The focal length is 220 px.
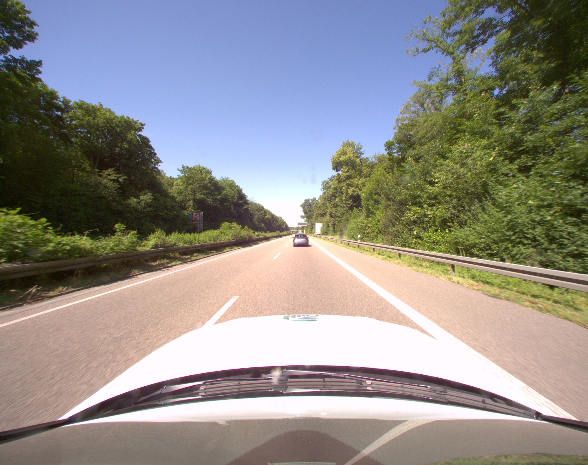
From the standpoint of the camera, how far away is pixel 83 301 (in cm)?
507

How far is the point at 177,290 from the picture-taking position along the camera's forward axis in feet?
20.0

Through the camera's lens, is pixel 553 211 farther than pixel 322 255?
No

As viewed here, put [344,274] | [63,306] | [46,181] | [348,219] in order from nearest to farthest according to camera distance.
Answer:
[63,306] → [344,274] → [46,181] → [348,219]

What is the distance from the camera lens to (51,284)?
6.02 m

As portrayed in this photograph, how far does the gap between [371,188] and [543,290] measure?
18.0 meters

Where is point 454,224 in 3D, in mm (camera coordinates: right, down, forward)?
(8004, -319, 11297)

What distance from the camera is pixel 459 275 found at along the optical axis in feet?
23.9

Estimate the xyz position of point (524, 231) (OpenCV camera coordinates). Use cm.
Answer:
(723, 2, 702)

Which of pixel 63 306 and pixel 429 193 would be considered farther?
pixel 429 193

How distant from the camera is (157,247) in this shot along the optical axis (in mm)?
10923

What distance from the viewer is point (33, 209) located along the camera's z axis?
19.8 m

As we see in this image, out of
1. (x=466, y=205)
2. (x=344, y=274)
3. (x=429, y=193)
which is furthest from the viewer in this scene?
(x=429, y=193)

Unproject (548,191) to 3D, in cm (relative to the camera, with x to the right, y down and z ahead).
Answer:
(840, -131, 737)

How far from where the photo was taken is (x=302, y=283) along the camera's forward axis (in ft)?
21.5

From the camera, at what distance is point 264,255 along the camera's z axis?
15430 mm

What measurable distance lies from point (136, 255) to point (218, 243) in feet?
29.2

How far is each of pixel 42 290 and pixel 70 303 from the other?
150 centimetres

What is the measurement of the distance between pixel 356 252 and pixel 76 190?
30.3 metres

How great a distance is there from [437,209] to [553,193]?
6455 mm

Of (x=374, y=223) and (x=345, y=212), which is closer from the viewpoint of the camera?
(x=374, y=223)

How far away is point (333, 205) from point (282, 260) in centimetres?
3658

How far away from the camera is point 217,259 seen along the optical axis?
44.1ft
